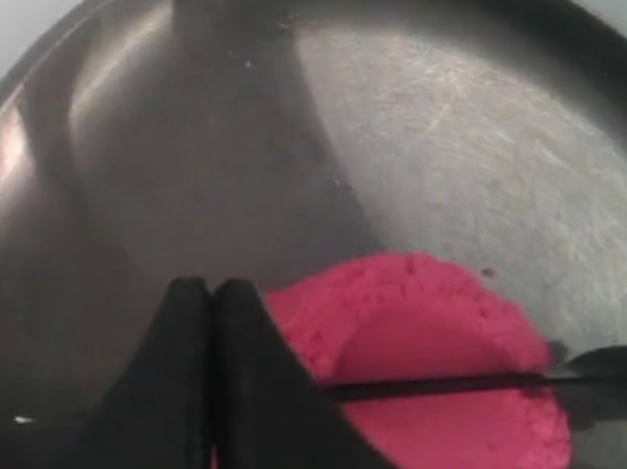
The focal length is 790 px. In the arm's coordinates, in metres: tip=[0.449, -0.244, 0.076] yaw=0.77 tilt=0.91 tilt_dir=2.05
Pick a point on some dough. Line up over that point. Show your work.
Dough: at (495, 452)
Spot straight below the gripper: (131, 390)
Offset right in the image ≈ 0.061 m
Offset up in the image ≈ -0.012 m
Image right, in the arm's axes = (cos(yaw), sin(yaw)) = (cos(0.77), sin(0.77)) = (0.718, 0.696)
Image up, in the arm's axes = (-sin(yaw), cos(yaw)) = (-0.696, 0.718)
Move = offset right × image right + offset up × image up = 0.061 × (0.718, 0.696) + (-0.012) × (-0.696, 0.718) = (0.052, 0.034) m
Target = tip + move = (0.449, -0.244) + (0.052, 0.034) = (0.501, -0.210) m
Distance to move = √(0.052² + 0.034²) = 0.062 m
Lined up before the move (within 0.02 m)? 0.062 ≥ 0.02, so no
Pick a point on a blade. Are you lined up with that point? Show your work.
Blade: at (449, 384)
Spot straight below the gripper: (131, 390)
Offset right in the image ≈ 0.052 m
Offset up in the image ≈ -0.001 m
Image right, in the arm's axes = (cos(yaw), sin(yaw)) = (cos(0.77), sin(0.77)) = (0.718, 0.696)
Image up, in the arm's axes = (-sin(yaw), cos(yaw)) = (-0.696, 0.718)
Move = offset right × image right + offset up × image up = 0.052 × (0.718, 0.696) + (-0.001) × (-0.696, 0.718) = (0.038, 0.035) m
Target = tip + move = (0.449, -0.244) + (0.038, 0.035) = (0.487, -0.209) m
Distance to move = √(0.038² + 0.035²) = 0.052 m
Lined up (within 0.02 m)? 0.052 ≥ 0.02, so no
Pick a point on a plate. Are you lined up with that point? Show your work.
Plate: at (176, 98)
Spot straight below the gripper: (131, 390)
Offset right in the image ≈ 0.007 m
Offset up in the image ≈ 0.069 m
Image right, in the arm's axes = (cos(yaw), sin(yaw)) = (cos(0.77), sin(0.77)) = (0.718, 0.696)
Image up, in the arm's axes = (-sin(yaw), cos(yaw)) = (-0.696, 0.718)
Move = offset right × image right + offset up × image up = 0.007 × (0.718, 0.696) + 0.069 × (-0.696, 0.718) = (-0.043, 0.054) m
Target = tip + move = (0.449, -0.244) + (-0.043, 0.054) = (0.406, -0.190) m
Distance to move = √((-0.043)² + 0.054²) = 0.069 m
Lined up (within 0.02 m)? 0.069 ≥ 0.02, so no
